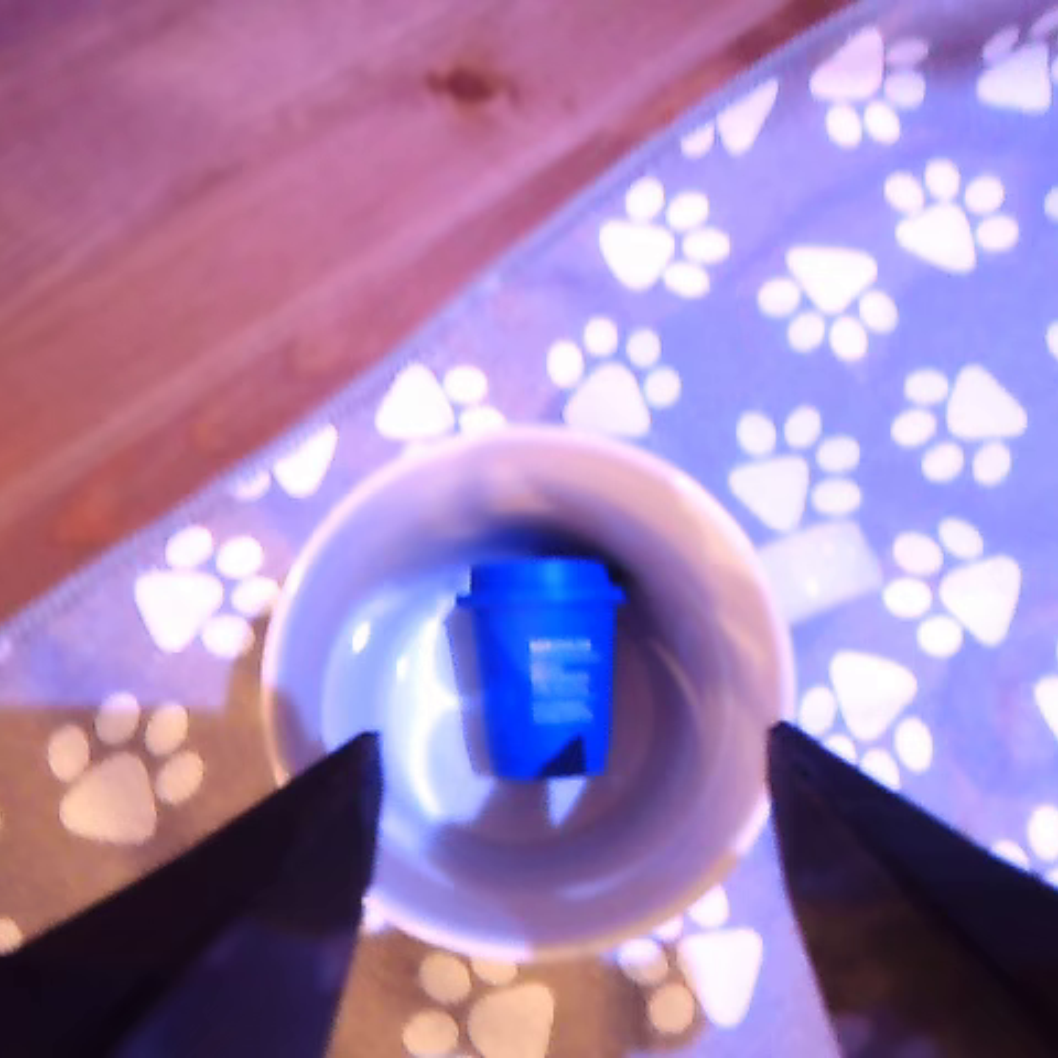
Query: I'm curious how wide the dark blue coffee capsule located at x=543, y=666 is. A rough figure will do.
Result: From the image, the width of the dark blue coffee capsule located at x=543, y=666 is estimated at 0.03 metres.
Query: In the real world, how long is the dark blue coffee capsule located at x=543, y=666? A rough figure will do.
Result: From one end to the other, the dark blue coffee capsule located at x=543, y=666 is roughly 0.04 metres.
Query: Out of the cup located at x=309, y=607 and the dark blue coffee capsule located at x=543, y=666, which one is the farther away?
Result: Between the cup located at x=309, y=607 and the dark blue coffee capsule located at x=543, y=666, the more distant from the lens is the dark blue coffee capsule.
